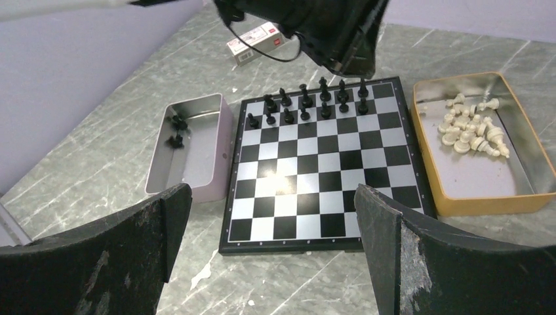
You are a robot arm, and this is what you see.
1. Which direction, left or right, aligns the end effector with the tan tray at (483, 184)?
Right.
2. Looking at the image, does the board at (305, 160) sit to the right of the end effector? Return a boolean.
True
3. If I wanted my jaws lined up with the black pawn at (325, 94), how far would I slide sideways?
7.6 centimetres right.
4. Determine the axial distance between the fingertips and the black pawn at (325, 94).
Around 30.8 centimetres.
